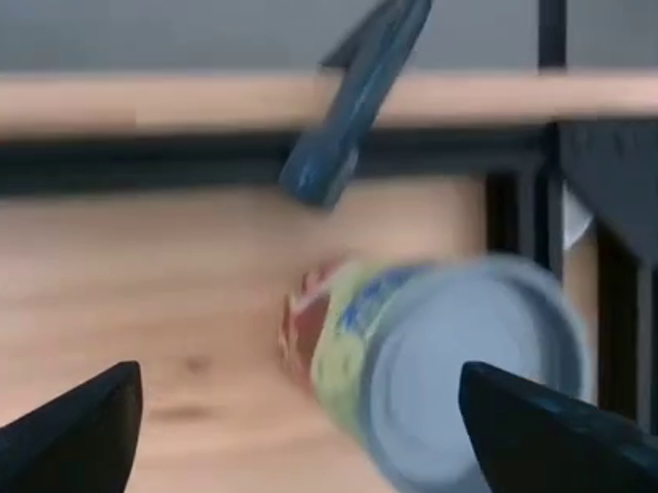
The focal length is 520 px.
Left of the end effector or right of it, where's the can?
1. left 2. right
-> 2. right
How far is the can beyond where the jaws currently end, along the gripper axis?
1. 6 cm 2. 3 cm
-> 2. 3 cm
